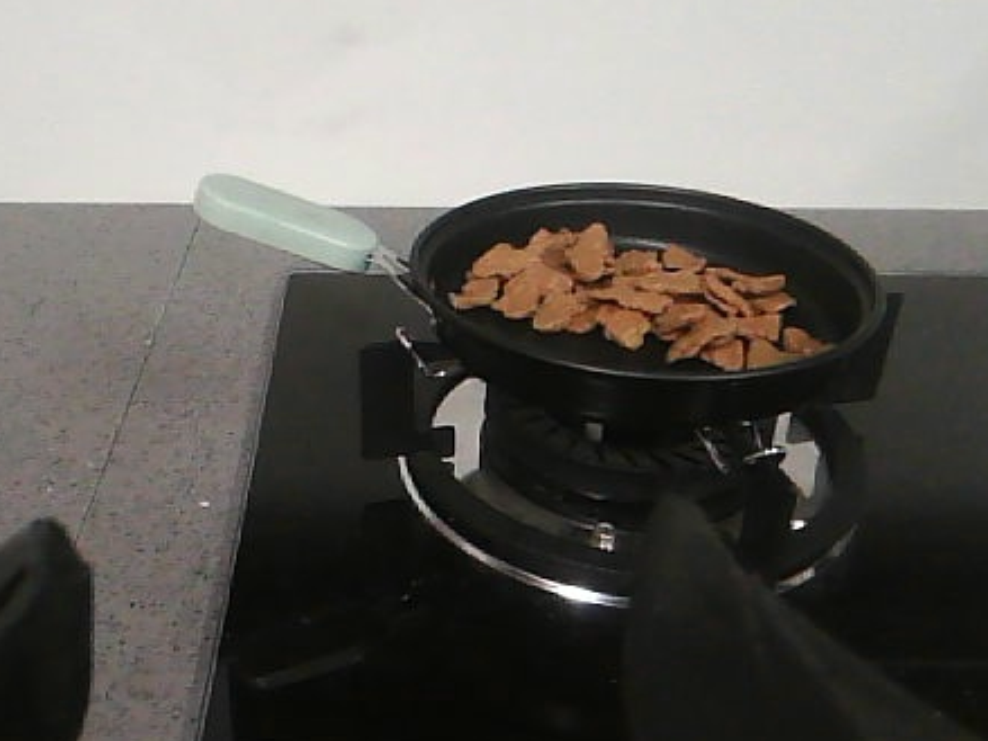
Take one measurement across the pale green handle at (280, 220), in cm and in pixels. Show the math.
Real size ≈ 6.3 cm
Opposite edges: (196, 191), (373, 252)
Apparent size = √((373 - 196)² + (252 - 191)²) = 187 px
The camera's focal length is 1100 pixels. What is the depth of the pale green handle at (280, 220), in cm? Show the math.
Depth = focal length × real size / apparent size = 1100 × 6.3 / 187 = 37.1 cm
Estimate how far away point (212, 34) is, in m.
0.629
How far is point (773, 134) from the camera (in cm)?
66.2
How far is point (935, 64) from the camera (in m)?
0.639
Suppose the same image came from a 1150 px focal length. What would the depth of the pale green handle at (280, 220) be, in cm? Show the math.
Depth = focal length × real size / apparent size = 1150 × 6.3 / 187 = 38.7 cm
